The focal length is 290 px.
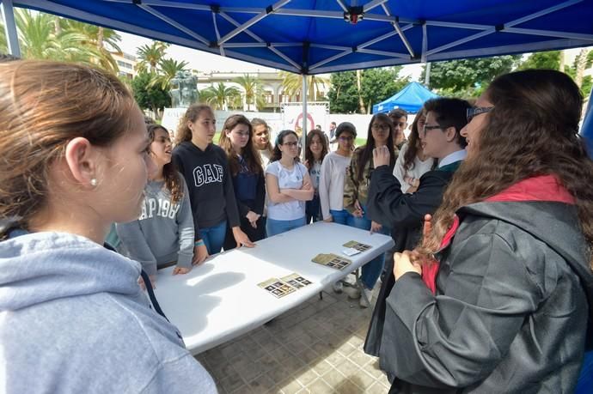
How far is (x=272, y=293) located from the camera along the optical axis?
1739 mm

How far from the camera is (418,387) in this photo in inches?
43.5

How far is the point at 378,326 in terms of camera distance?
1.67 meters

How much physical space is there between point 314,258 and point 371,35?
291 centimetres

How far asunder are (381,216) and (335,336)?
1432mm

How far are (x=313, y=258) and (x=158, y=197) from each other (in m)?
1.20

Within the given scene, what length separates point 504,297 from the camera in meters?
0.76

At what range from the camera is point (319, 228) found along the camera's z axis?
2.99 metres

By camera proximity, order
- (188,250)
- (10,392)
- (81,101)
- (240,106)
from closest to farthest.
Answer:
(10,392) < (81,101) < (188,250) < (240,106)

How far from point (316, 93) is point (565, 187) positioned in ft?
129

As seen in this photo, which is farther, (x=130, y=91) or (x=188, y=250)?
(x=188, y=250)

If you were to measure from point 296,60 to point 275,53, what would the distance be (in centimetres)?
46

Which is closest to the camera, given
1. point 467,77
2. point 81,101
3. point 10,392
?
point 10,392

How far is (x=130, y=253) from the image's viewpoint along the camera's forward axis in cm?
187

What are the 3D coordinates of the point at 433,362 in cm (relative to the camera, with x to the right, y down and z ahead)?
(41, 50, 88)

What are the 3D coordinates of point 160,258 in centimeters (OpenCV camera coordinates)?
(-98, 44, 209)

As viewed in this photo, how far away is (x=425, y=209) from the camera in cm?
156

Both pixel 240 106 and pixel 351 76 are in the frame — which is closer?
pixel 351 76

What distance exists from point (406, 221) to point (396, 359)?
31.2 inches

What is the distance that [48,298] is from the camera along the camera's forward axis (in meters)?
0.46

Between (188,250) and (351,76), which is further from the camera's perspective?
(351,76)

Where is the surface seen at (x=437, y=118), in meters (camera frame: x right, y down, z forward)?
(0.81, -0.45, 1.68)

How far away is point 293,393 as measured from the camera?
2059mm
